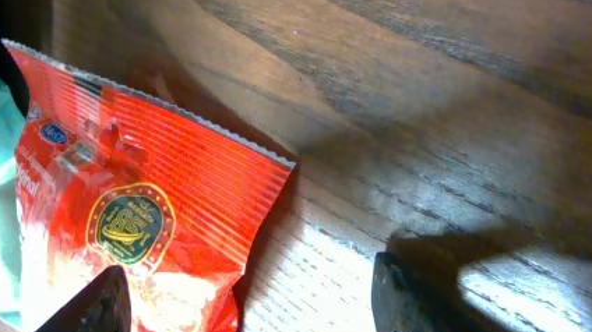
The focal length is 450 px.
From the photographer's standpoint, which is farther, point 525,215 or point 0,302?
point 0,302

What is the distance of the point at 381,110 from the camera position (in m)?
0.092

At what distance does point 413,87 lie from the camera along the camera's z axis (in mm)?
87

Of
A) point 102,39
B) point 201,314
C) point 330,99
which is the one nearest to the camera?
point 330,99

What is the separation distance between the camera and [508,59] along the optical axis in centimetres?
7.6

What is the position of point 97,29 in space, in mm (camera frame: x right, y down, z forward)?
(-72, -49, 153)

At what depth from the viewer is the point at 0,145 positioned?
0.594 ft

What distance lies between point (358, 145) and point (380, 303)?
0.032m

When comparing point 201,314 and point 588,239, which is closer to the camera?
point 588,239

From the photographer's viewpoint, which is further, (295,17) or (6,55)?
(6,55)

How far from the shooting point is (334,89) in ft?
0.320

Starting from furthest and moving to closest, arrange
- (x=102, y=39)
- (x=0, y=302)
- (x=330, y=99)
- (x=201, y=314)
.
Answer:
(x=0, y=302) → (x=102, y=39) → (x=201, y=314) → (x=330, y=99)

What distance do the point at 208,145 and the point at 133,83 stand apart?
47 millimetres

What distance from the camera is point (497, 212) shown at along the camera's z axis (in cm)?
8.3

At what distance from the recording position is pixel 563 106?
0.073 meters

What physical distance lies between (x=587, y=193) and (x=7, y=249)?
0.713 ft

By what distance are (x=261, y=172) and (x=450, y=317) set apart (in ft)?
0.181

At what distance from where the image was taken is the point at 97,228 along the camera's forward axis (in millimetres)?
131

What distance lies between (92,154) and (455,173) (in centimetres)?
10.9

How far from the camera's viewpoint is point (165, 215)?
0.408ft

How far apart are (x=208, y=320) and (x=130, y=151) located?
0.053 meters

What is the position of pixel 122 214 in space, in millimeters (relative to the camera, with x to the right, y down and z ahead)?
(-51, 14, 129)

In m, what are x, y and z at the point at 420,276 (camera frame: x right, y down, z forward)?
(0.024, 0.022, 0.095)
